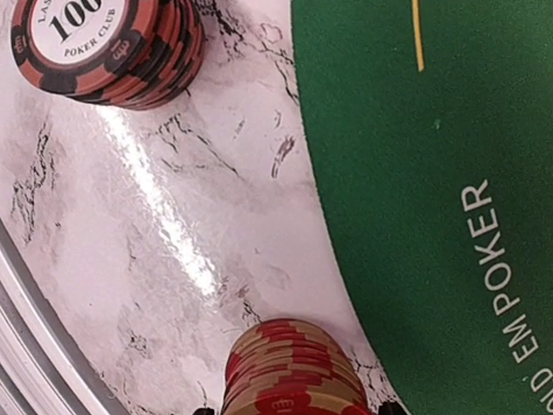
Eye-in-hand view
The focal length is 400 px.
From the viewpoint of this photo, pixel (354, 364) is 0.126 m away.
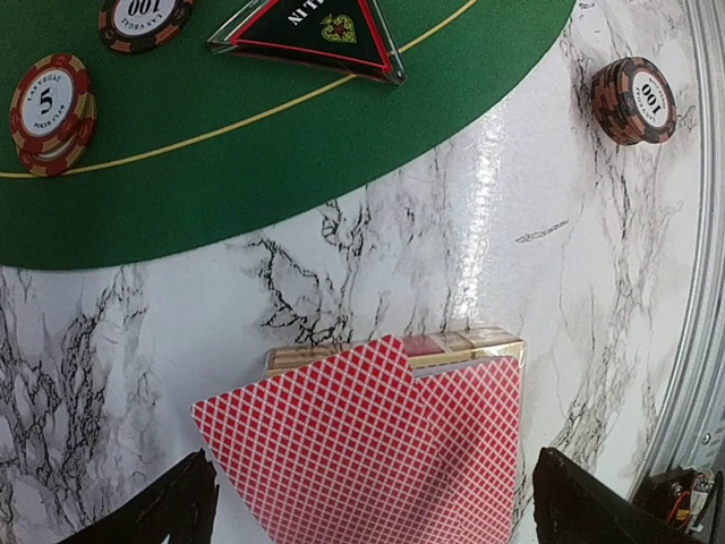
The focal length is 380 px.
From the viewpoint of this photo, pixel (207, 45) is 0.110 m away.
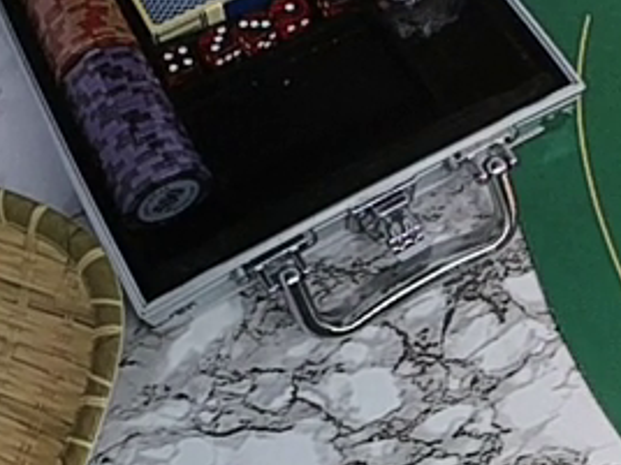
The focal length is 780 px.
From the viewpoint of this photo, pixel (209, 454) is 0.297 m away.
